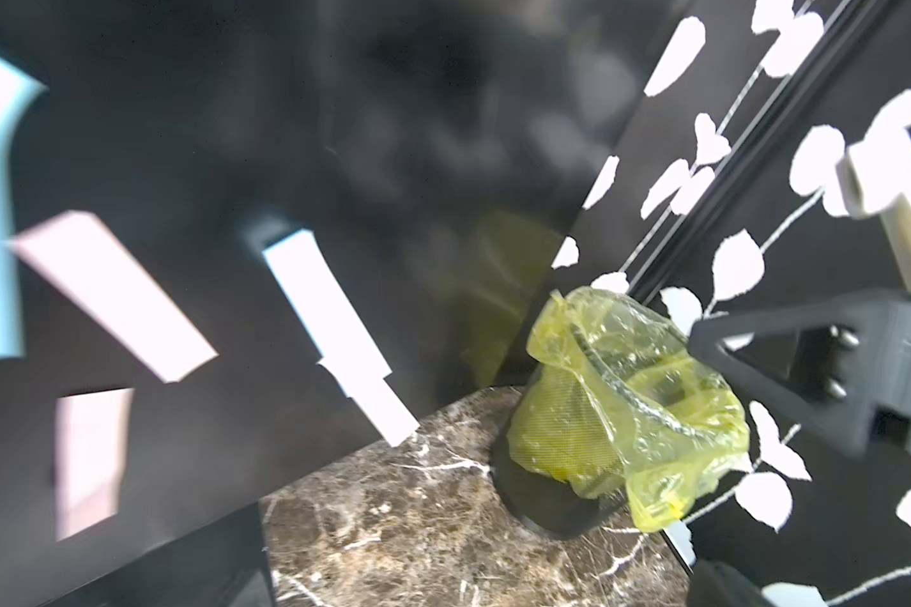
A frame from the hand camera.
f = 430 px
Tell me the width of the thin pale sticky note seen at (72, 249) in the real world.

Approx. 2.5 centimeters

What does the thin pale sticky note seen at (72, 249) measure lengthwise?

Approx. 7.6 centimeters

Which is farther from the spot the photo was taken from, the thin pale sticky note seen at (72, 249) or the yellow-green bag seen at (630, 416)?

The yellow-green bag

